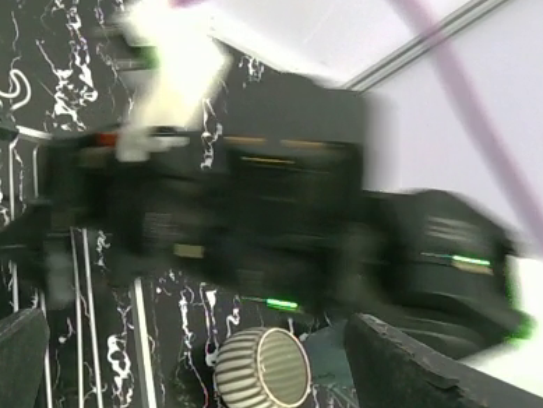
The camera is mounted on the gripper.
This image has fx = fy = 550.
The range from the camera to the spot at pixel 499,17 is 1.01 m.
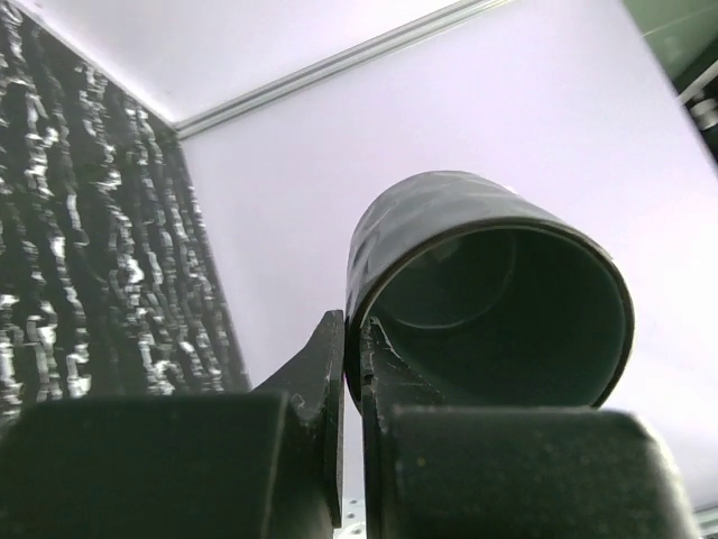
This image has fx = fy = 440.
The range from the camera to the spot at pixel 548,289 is 0.17 m.
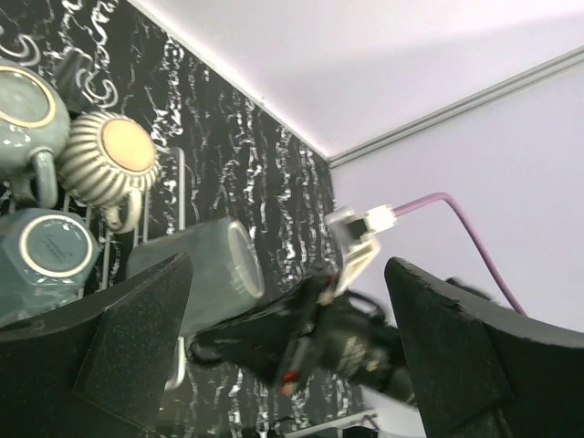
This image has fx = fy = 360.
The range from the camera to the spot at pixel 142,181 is 0.38 m.
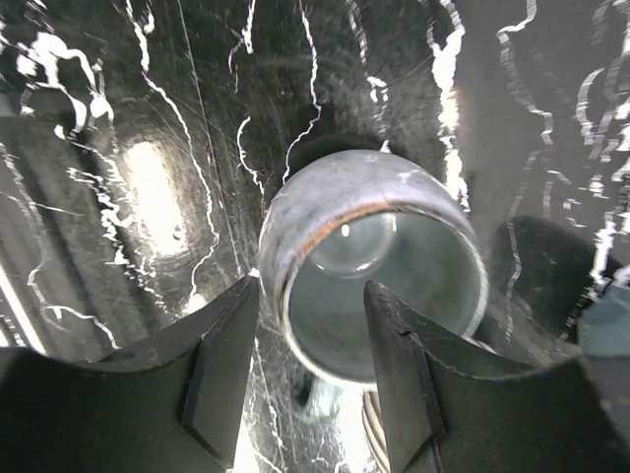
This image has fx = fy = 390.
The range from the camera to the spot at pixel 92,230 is 0.21 m.
